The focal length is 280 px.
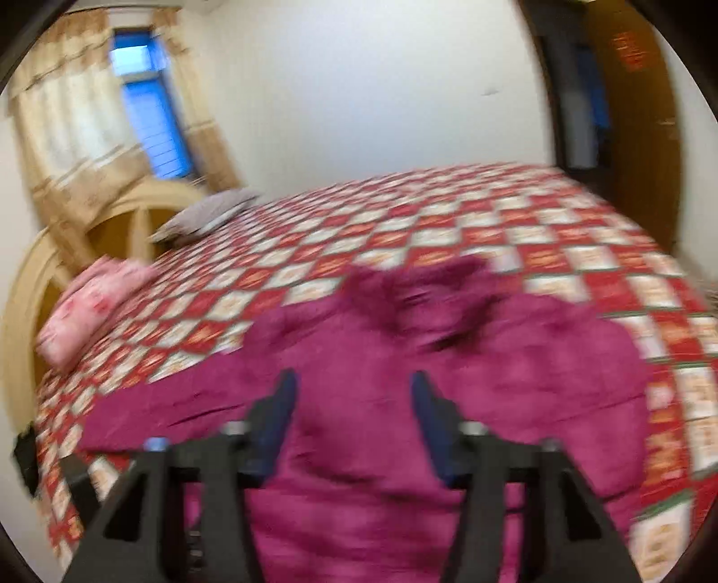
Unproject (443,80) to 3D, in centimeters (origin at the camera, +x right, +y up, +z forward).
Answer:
(58.4, 144.3, 123.7)

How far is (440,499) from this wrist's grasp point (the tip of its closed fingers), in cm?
10.6

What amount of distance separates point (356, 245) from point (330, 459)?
41.8cm

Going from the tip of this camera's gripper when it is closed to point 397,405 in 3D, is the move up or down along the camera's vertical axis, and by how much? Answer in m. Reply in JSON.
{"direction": "down", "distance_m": 0.044}

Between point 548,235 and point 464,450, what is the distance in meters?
0.483

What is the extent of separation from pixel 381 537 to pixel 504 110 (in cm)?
206.9

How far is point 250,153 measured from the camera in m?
1.743

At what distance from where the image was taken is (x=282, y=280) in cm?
50.1

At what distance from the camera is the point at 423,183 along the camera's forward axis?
0.821 m

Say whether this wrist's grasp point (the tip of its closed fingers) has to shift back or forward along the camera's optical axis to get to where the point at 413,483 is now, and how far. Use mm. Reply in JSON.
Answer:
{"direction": "forward", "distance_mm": 27}

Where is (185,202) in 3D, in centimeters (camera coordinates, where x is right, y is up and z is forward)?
(-95.7, 60.7, 130.8)

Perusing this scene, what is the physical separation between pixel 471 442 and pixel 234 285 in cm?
56.1

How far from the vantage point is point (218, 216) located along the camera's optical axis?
117.9 centimetres

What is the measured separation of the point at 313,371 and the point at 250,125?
80.97 inches

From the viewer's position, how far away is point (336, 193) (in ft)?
3.291

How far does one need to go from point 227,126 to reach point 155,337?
1.853 m

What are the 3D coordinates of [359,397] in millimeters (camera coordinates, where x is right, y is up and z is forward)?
(7, -78, 234)

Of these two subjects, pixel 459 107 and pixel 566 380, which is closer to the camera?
pixel 566 380

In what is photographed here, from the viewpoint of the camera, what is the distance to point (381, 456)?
7.14 inches

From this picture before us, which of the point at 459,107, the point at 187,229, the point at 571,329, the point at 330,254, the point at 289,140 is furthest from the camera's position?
the point at 289,140

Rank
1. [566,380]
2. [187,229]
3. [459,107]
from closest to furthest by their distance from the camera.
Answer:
[566,380]
[187,229]
[459,107]

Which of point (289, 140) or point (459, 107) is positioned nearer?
point (459, 107)

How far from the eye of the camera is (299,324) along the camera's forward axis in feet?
1.044

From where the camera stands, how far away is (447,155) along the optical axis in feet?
5.080

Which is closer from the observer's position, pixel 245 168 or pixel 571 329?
pixel 571 329

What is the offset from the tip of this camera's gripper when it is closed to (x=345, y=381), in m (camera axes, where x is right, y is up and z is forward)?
(-0.006, -0.032, 0.123)

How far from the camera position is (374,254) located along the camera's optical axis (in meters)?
0.481
